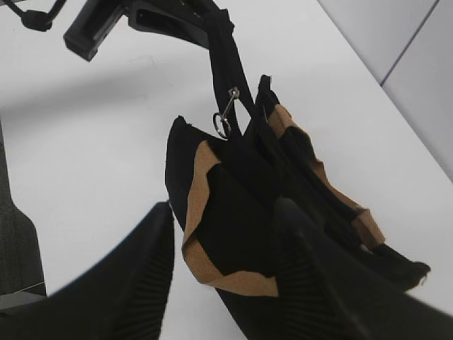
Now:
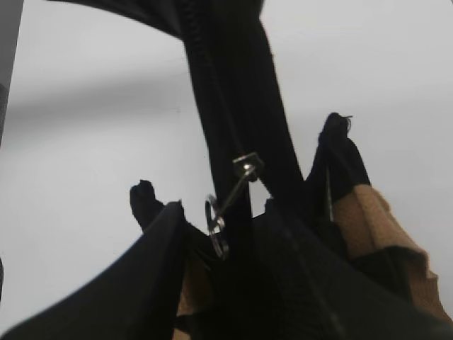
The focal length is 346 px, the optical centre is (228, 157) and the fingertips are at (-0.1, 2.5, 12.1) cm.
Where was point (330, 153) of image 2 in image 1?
[264, 93]
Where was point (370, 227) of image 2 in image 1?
[282, 121]
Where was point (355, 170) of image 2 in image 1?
[274, 100]
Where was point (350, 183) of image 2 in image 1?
[273, 105]
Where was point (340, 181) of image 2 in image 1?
[269, 106]
